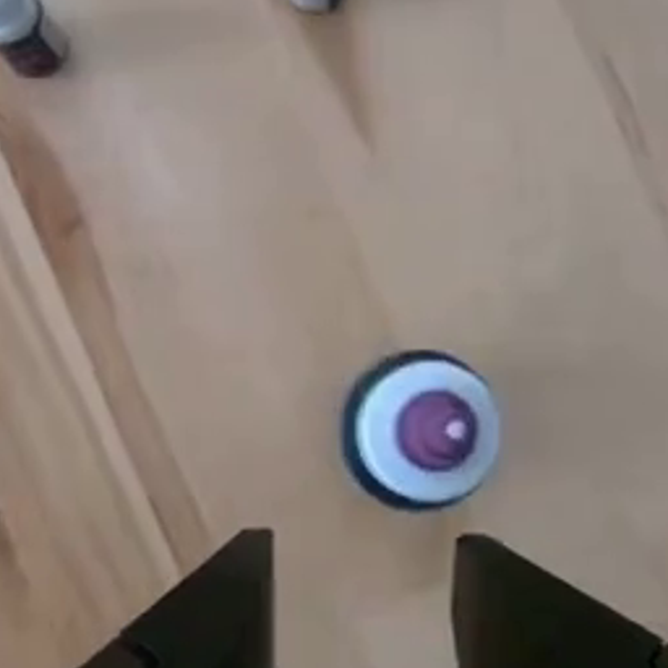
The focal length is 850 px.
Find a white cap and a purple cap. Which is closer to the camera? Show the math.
White cap: pixel (1, 9), depth ~ 22.2 cm
Purple cap: pixel (437, 424), depth ~ 15.5 cm
Depths: 15.5 < 22.2
Closer: purple cap
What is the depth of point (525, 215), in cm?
25.4
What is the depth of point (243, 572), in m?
0.091
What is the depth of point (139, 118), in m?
0.257
